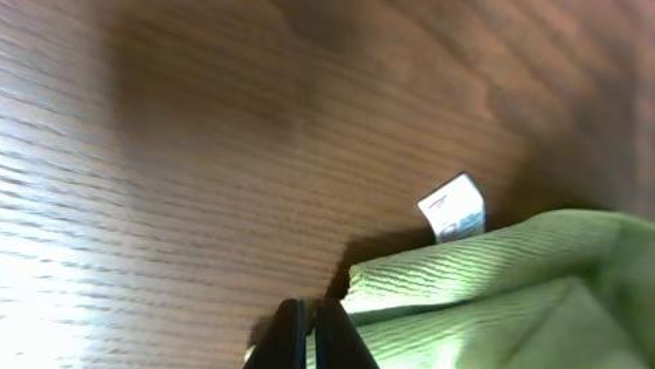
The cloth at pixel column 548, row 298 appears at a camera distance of 8 in.
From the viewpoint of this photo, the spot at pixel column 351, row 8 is 5 in away.
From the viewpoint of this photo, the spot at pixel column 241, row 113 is 5 in away.
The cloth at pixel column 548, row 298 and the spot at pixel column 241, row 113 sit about 6 in from each other.
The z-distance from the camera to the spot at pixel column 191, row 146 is 5 in.
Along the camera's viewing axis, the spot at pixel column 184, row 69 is 4 in out.
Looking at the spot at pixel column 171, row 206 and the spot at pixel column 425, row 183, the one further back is the spot at pixel column 425, row 183.
